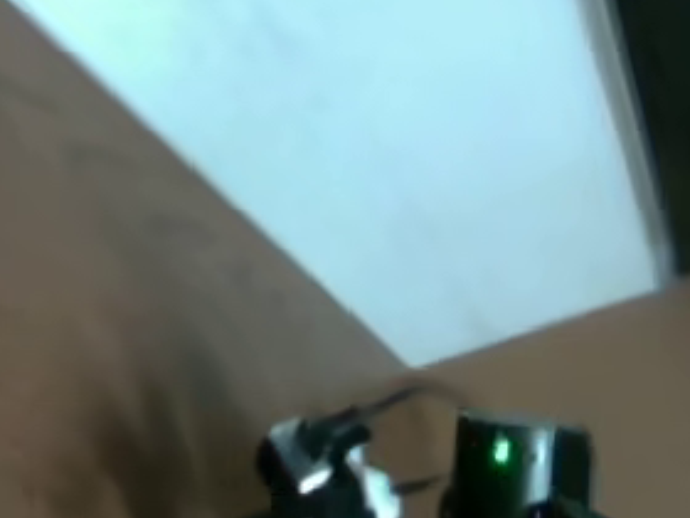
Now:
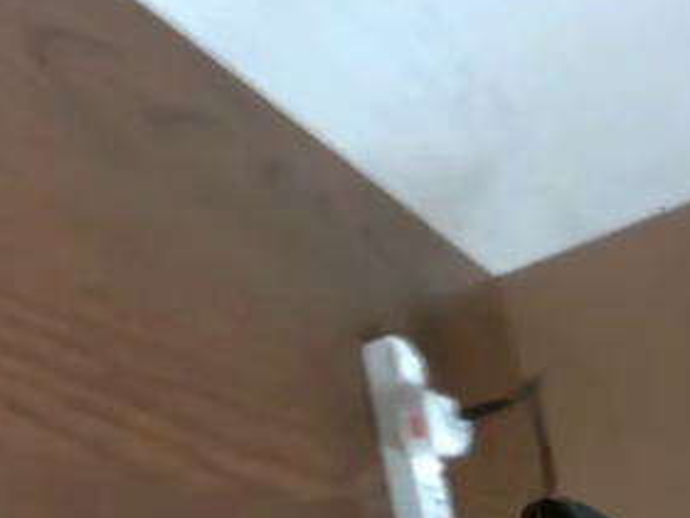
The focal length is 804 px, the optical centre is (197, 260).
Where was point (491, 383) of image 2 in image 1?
[408, 464]
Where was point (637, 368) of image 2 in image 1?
hidden
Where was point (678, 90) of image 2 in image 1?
[570, 221]
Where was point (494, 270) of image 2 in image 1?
[411, 363]
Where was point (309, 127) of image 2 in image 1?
[267, 231]
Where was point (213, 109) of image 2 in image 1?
[196, 215]
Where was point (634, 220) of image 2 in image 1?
[531, 326]
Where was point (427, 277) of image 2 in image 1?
[357, 367]
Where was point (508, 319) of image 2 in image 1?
[422, 407]
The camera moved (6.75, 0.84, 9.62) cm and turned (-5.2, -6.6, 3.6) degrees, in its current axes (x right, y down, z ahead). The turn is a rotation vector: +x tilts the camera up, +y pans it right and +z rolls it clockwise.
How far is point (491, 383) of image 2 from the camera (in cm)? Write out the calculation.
In image 1: (408, 464)
Lens distortion: small
Corrected for the turn = (408, 464) rotated by (5.2, 6.6, -3.6) degrees = (516, 377)
Shift in x = 516 − 491 = 25 px
Pixels from centre = 516 − 197 = 319 px
Depth = (focal length × move right − pixels from centre × move ahead) ÷ shift = (804 × 6.75 − 319 × 9.62) ÷ 25 = (5427 − 3068.78) ÷ 25 = 2358.22 ÷ 25 = 94.3 cm
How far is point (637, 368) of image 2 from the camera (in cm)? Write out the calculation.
In image 1: hidden, so can't triangulate
Depth by eye ≈ 94.9 cm
